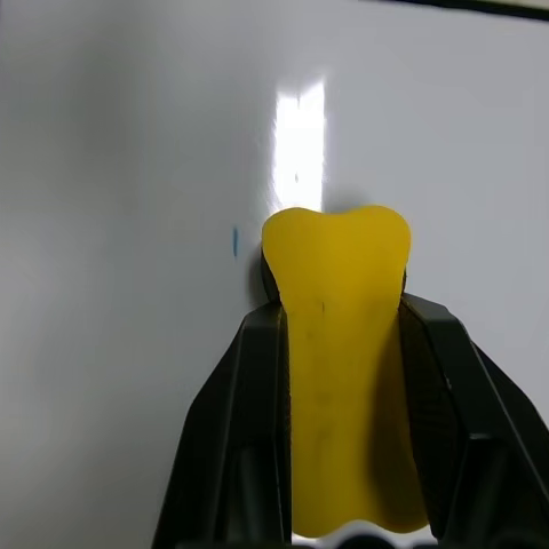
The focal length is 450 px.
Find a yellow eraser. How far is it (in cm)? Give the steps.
Pixel: (335, 343)
Endpoints: (335, 214), (352, 519)
Span in the image = √((352 - 335)² + (519 - 214)²) = 305 px
Real span ≈ 6.1 cm
Depth = focal length · real span / span in the image = 450 · 6.1 / 305 = 9.0 cm
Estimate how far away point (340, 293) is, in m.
0.10
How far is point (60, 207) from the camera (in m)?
0.11
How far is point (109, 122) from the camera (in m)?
0.12
